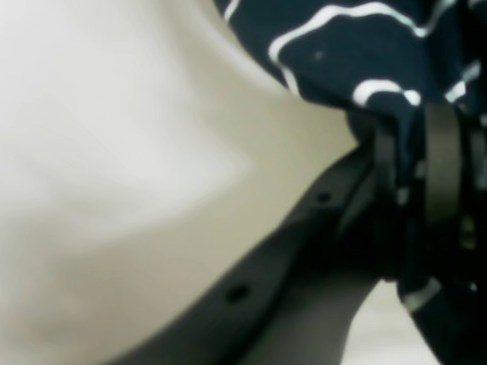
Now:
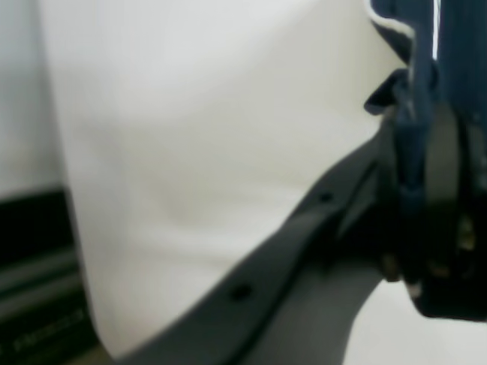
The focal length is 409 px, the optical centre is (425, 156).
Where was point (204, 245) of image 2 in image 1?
out of view
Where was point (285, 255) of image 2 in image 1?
on the gripper
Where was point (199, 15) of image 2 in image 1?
out of view
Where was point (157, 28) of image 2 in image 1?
out of view
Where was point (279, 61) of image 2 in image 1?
out of view
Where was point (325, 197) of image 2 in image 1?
on the gripper
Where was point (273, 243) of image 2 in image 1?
on the gripper
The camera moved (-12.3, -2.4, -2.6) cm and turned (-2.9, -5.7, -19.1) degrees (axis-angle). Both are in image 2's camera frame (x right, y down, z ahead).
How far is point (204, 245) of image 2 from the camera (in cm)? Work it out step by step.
Same point in image 1: out of view, so can't triangulate
Estimated depth ~ 29.9 cm
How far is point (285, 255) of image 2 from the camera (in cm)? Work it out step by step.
Same point in image 1: it moves with the camera, so can't triangulate
Estimated depth ~ 7.0 cm
